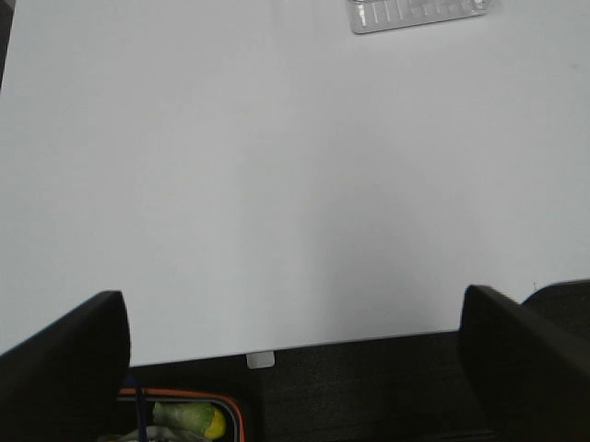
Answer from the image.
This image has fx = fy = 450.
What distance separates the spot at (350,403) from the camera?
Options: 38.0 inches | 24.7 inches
38.0 inches
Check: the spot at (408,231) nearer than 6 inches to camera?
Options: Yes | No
No
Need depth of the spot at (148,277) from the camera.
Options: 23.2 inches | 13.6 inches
13.6 inches
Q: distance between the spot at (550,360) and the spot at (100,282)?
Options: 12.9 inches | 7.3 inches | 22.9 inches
12.9 inches
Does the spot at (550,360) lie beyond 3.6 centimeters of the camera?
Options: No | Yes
Yes
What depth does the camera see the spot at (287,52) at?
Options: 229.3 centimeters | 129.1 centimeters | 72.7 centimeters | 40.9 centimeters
40.9 centimeters
